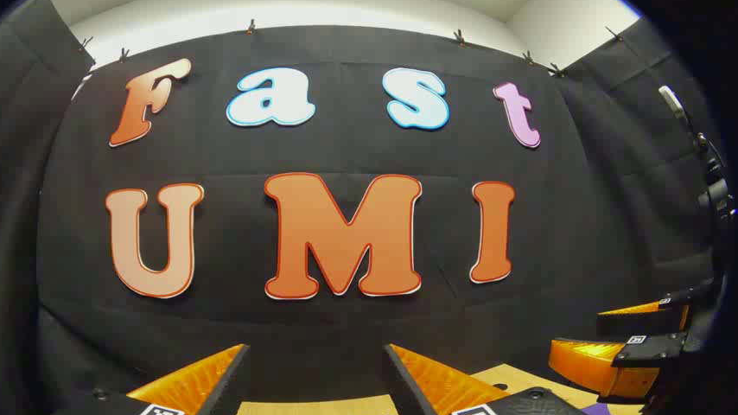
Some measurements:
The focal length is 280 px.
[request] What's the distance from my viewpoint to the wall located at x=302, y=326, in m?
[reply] 0.604 meters
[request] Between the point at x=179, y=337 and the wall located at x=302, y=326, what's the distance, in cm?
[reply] 34.9 centimeters
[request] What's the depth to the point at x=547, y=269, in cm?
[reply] 80.0 centimeters
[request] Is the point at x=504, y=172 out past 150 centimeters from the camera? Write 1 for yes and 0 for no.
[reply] 0
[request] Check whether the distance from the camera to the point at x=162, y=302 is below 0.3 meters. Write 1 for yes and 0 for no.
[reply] 0
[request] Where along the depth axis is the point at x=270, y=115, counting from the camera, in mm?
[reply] 690 millimeters
